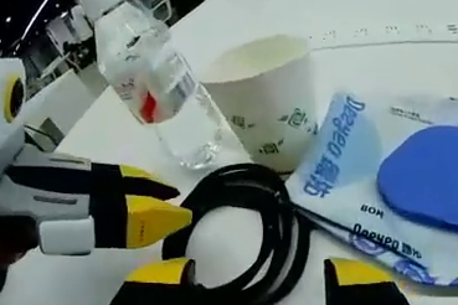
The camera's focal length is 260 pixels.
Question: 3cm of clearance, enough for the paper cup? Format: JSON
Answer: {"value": false}

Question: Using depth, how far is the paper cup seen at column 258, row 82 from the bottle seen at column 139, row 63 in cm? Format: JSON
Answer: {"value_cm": 9.7}

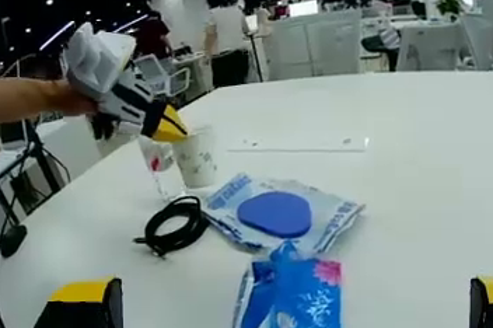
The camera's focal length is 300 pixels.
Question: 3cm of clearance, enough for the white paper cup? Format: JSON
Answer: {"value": false}

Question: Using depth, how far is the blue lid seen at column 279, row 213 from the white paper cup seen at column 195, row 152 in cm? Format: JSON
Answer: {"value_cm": 15.8}

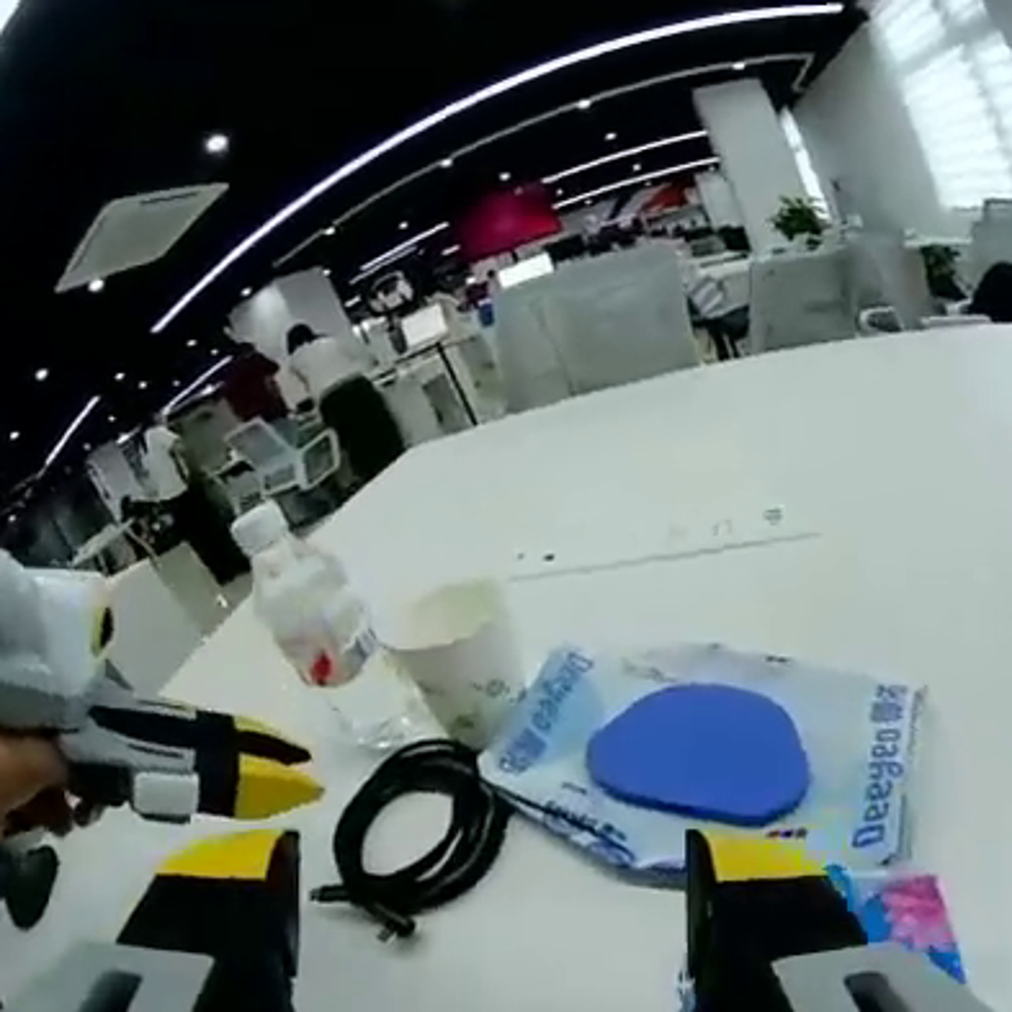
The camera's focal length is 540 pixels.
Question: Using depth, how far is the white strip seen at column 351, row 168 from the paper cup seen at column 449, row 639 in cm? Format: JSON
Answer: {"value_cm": 455.4}

